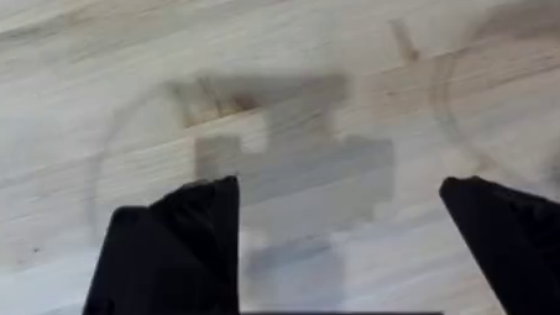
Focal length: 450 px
> please estimate depth for the spot at pixel (417, 48)
~452 millimetres
> what is distance of the spot at pixel (441, 142) to the camera
~460 millimetres
> Measure how far the spot at pixel (417, 48) and the spot at pixel (0, 62) are from each other.
~404 millimetres
> I want to know how far the spot at pixel (68, 243) is from the camera.
~429 millimetres
> Work out how far the spot at pixel (347, 135) is from the camera's viewpoint.
~450 millimetres
